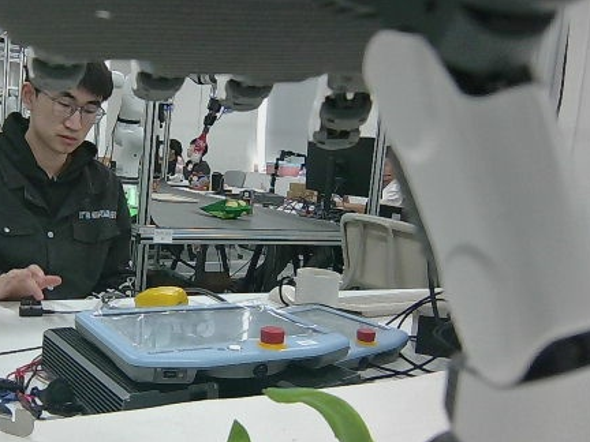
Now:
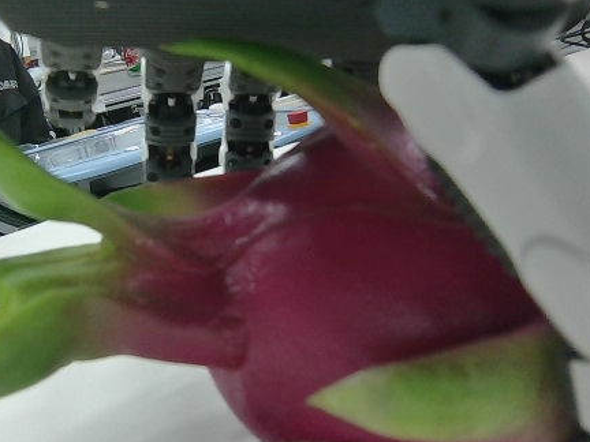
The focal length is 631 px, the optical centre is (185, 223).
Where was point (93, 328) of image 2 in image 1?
out of view
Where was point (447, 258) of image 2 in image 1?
out of view
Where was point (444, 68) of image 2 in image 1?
moved
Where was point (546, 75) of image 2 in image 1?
on the gripper
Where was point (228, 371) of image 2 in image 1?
out of view
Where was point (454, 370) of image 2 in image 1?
out of view
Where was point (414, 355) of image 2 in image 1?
out of view
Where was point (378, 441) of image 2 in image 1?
out of view
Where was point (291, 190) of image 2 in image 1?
out of view
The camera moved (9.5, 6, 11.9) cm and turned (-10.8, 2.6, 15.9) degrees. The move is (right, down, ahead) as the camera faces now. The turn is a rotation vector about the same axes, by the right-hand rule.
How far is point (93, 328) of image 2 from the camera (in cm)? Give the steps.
Same point in image 1: out of view, so can't triangulate
Depth by eye: about 10.6 cm
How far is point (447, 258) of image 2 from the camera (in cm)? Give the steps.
Same point in image 1: out of view, so can't triangulate
Depth by eye: about 9.7 cm
